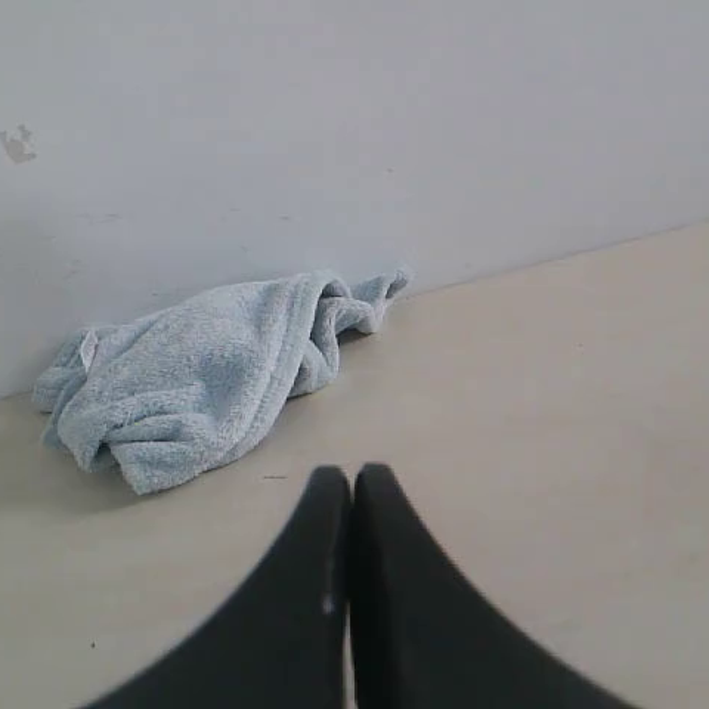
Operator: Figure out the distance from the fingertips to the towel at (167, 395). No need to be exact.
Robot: Looks like 43 cm.
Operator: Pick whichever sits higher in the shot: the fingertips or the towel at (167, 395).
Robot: In the shot, the towel at (167, 395) appears higher than the fingertips.
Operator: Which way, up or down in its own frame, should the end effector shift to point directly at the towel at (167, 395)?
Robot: The gripper should go down.
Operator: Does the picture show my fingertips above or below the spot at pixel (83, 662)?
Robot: In the picture, the fingertips are above the spot at pixel (83, 662).
